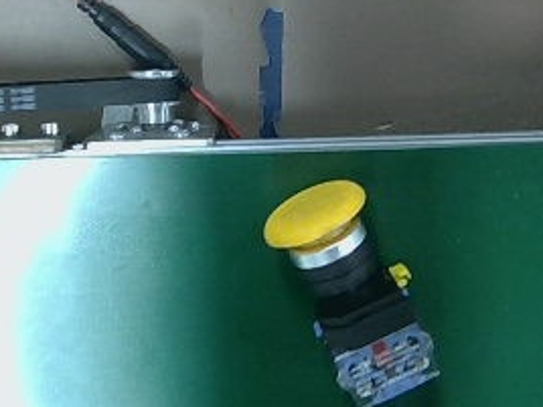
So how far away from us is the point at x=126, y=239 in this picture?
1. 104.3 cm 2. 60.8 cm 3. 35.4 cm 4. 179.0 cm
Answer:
3
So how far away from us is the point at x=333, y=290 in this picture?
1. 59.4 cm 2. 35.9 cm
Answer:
2
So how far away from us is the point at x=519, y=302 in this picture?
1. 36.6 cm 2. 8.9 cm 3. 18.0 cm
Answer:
1
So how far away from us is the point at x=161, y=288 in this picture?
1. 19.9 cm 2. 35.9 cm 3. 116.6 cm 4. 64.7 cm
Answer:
2
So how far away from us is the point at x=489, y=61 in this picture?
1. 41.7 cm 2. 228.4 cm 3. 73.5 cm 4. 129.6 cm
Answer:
1
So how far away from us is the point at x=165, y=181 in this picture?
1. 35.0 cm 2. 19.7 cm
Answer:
1
